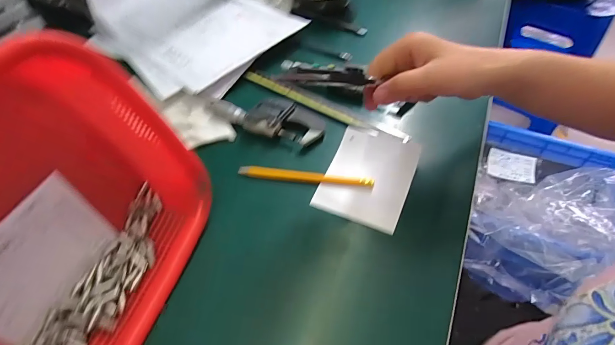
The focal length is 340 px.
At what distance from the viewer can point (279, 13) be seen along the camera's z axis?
548 millimetres

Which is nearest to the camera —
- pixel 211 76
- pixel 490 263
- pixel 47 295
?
pixel 47 295

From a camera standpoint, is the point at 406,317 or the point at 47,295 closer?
the point at 47,295

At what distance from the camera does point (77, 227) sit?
0.978 feet

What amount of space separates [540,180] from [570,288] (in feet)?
0.905

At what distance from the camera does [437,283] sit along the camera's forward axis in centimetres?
35.3

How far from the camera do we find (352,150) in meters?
0.391

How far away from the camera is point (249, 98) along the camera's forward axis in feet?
1.568

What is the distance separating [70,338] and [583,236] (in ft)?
2.462

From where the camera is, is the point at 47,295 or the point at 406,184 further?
the point at 406,184

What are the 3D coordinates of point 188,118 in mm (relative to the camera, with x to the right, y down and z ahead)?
(-151, -69, 438)

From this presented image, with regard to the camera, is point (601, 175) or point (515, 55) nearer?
point (515, 55)

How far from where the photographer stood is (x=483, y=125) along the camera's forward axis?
41.0cm

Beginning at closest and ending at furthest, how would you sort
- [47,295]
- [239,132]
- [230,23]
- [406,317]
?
[47,295], [406,317], [239,132], [230,23]

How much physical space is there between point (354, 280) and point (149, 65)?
1.315 feet

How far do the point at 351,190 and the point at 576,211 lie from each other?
464 millimetres

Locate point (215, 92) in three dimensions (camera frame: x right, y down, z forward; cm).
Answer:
(-12.3, -10.7, 46.1)

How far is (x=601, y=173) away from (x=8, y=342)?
88.7cm

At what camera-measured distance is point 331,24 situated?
21.49 inches

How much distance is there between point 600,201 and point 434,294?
493mm

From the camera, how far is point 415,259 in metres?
0.362

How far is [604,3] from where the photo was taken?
1.013 metres

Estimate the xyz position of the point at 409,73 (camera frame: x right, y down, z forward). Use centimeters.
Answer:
(8.5, -8.3, 28.6)
